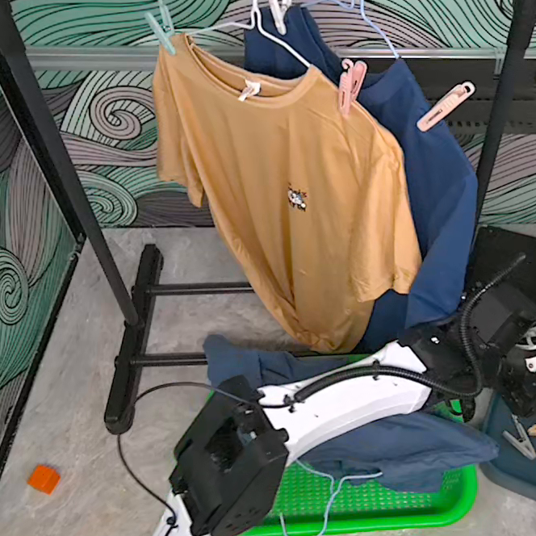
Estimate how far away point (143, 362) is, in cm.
100.9
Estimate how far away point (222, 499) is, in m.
0.51
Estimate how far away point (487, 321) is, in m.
0.65
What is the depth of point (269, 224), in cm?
88.1
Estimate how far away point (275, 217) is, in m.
0.85
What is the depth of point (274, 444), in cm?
49.5
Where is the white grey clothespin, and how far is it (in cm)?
(522, 441), 91.8 cm
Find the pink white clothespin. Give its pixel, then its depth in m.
(437, 111), 0.597 m
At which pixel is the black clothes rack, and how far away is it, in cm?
(131, 360), 98.8 cm
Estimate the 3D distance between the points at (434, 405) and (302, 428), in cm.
16.8
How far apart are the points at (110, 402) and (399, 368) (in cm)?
56.9
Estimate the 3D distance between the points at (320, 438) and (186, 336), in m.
0.58
